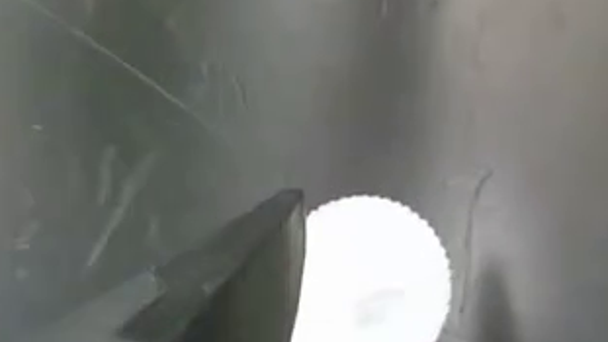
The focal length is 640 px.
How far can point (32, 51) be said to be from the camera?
7.98 inches

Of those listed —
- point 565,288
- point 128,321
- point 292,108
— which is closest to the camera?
point 128,321

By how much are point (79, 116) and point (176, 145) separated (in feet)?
0.10

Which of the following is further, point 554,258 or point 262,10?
point 262,10

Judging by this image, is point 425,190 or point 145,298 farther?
point 425,190

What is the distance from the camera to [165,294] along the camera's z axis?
0.07 m

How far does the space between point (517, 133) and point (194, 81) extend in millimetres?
97

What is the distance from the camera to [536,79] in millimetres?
183

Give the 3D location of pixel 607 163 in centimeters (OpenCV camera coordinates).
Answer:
(8.8, -0.2, 17.4)

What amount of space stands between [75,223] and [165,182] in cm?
2.6

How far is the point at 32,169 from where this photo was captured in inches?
7.58

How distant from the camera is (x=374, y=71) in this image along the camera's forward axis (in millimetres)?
189

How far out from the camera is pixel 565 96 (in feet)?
0.59

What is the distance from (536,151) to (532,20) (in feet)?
0.14

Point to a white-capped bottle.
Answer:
(370, 292)

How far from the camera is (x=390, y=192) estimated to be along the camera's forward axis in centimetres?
17.9

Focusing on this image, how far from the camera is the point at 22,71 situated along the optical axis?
20.1 centimetres

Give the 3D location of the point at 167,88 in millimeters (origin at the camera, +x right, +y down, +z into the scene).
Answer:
(-40, -25, 195)
